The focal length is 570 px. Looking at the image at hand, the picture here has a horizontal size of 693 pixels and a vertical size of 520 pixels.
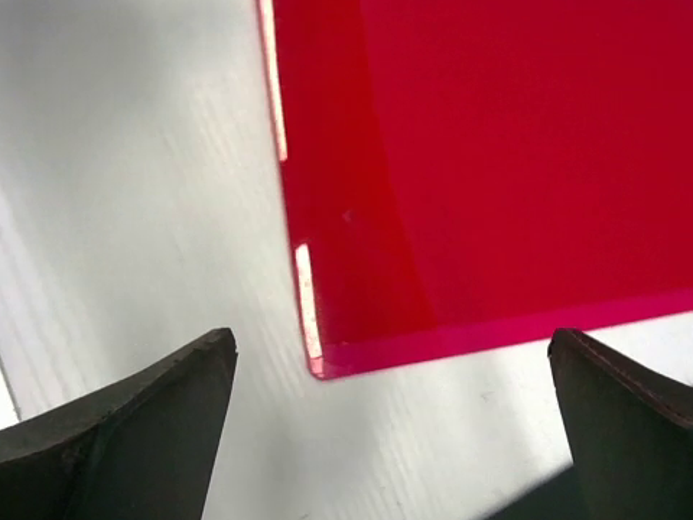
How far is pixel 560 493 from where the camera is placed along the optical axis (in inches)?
8.97

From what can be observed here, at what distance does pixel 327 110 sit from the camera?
0.236 meters

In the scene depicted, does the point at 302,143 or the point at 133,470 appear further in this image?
the point at 302,143

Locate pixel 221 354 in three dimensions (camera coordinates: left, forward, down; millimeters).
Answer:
(30, 143, 23)

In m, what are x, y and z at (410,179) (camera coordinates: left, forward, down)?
(-0.027, 0.239, -0.034)

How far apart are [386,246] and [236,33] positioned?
0.346 feet

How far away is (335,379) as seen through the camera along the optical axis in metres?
0.216

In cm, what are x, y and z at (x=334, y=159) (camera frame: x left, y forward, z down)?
(0.5, 23.3, -4.1)

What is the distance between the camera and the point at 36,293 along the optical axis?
0.198 m

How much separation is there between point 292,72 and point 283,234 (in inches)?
2.70

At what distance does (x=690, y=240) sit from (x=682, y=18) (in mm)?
131

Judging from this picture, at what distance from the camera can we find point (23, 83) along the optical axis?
21.0 centimetres

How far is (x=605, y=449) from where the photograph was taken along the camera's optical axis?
10.8 centimetres

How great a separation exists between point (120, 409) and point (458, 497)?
0.528 feet

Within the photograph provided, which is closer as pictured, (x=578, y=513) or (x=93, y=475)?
(x=93, y=475)

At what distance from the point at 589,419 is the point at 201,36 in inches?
7.84

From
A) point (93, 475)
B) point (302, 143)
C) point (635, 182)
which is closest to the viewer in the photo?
point (93, 475)

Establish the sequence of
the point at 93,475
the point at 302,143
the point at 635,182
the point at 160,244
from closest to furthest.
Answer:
the point at 93,475 < the point at 160,244 < the point at 302,143 < the point at 635,182

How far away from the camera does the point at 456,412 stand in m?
0.225

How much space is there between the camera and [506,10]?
0.269 m

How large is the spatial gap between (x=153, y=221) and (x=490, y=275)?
0.445 feet

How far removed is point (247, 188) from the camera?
0.728 feet

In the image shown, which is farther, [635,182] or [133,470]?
[635,182]
